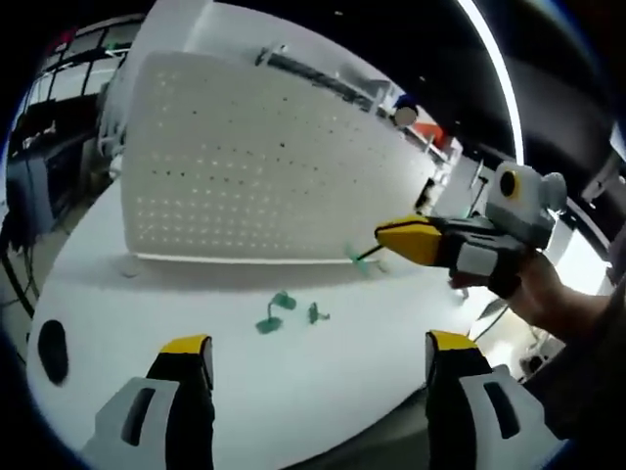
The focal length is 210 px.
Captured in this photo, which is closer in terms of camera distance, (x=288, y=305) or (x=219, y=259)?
(x=288, y=305)

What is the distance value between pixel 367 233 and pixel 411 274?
10.83 inches

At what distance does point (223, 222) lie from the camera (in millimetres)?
355

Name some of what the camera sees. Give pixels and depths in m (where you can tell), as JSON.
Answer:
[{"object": "white perforated mounting plate", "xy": [245, 157], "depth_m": 0.304}, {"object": "green hook", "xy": [359, 260]}, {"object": "white table", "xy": [293, 392], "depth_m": 0.232}]

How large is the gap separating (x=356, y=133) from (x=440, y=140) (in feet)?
15.925

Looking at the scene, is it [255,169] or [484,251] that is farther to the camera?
[255,169]

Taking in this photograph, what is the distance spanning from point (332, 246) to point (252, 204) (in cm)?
23.7

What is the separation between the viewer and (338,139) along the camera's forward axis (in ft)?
1.172

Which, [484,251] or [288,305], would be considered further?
[288,305]

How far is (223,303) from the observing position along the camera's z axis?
319mm

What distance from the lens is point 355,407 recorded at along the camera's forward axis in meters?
0.232

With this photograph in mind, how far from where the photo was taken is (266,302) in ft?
1.188

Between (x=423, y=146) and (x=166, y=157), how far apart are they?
400.6 centimetres

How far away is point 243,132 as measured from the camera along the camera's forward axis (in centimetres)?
27.9

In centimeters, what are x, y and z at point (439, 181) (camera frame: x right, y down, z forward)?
(287.0, -133.6, 410.1)

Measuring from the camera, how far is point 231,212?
35.1 cm

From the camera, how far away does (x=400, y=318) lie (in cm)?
45.4

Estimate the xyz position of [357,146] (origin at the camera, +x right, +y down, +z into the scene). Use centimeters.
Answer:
(8.3, -18.6, 38.3)
